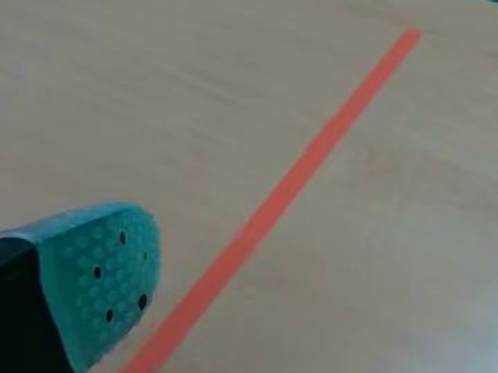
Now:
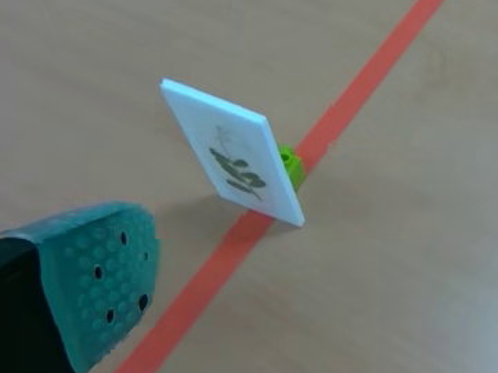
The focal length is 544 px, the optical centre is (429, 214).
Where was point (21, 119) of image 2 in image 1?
out of view
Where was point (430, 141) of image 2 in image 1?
[360, 222]
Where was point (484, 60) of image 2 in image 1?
[408, 150]
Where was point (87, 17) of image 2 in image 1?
[43, 105]
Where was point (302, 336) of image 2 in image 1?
out of view
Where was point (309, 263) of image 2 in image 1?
[249, 333]
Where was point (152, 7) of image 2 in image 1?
[107, 97]
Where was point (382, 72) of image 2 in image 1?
[318, 160]
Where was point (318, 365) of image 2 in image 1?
out of view
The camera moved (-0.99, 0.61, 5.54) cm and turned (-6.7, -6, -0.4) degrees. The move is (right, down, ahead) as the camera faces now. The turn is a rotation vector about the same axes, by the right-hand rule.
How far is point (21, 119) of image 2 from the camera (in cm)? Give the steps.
Same point in image 1: out of view, so can't triangulate
Depth by eye ≈ 39.6 cm
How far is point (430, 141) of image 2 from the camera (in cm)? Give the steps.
Same point in image 1: (360, 222)
Lens distortion: small
Without the rotation = (360, 222) rotated by (6.7, 6, 0.4) degrees = (417, 158)
Parallax in y = 158 - 141 = 17 px
Pixels from centre = 158 - 214 = -56 px
Depth = (focal length × move down - pixels from centre × move ahead) / parallax = (544 × 0.61 - (-56) × 5.54) / 17 = (331.84 - (-310.24)) / 17 = 642.08 / 17 = 37.8 cm
